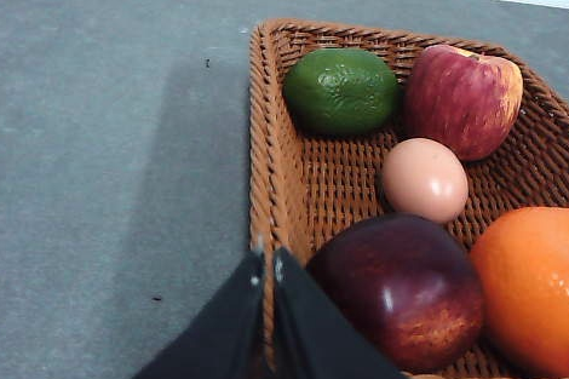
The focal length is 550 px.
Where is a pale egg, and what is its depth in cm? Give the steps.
Pixel: (424, 179)
Edges: (383, 167), (467, 190)
Apparent size = sqrt((467 - 383)^2 + (190 - 167)^2) = 87 px
Actual size: about 4.5 cm
Distance from the camera = focal length * actual size / apparent size = 550 * 4.5 / 87 = 28.4 cm
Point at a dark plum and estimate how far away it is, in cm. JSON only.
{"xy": [404, 288], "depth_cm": 19.1}
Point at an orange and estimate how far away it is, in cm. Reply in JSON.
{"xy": [564, 291], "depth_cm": 20.5}
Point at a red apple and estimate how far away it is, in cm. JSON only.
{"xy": [461, 99], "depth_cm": 32.9}
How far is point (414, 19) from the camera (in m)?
0.634
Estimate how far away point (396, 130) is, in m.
0.390
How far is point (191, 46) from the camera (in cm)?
48.7
